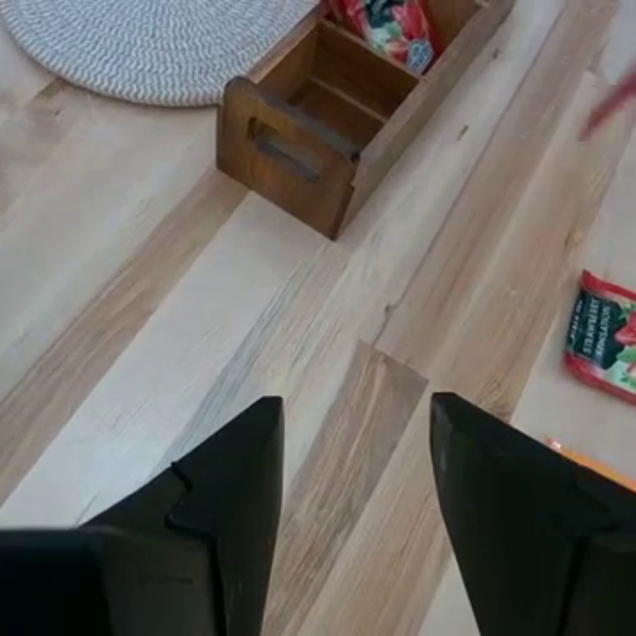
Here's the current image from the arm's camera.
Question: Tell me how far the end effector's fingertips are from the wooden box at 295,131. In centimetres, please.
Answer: roughly 18.3 cm

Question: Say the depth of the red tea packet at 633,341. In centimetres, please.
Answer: roughly 30.4 cm

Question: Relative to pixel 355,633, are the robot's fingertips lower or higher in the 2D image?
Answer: higher

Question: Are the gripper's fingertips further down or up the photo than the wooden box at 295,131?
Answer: down

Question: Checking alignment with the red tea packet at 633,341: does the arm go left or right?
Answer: right

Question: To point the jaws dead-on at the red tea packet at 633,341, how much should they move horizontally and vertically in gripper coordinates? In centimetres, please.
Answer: right: 16.3 cm, down: 5.8 cm

